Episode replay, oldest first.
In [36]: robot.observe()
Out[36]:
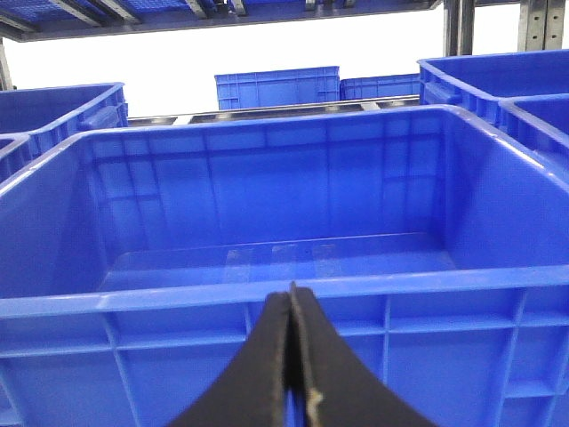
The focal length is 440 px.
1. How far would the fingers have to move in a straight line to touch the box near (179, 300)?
roughly 0.108 meters
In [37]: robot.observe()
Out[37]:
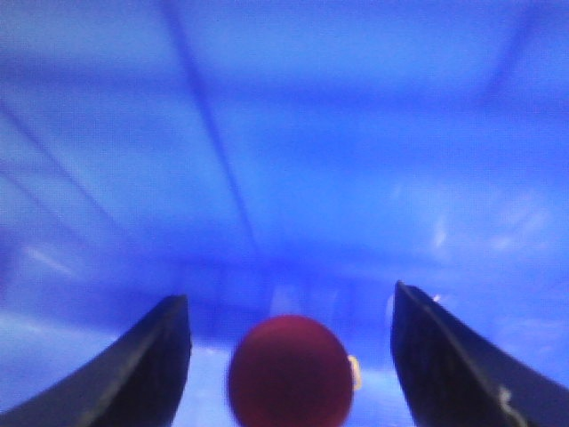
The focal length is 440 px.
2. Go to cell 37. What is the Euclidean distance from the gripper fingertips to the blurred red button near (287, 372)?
roughly 0.033 meters
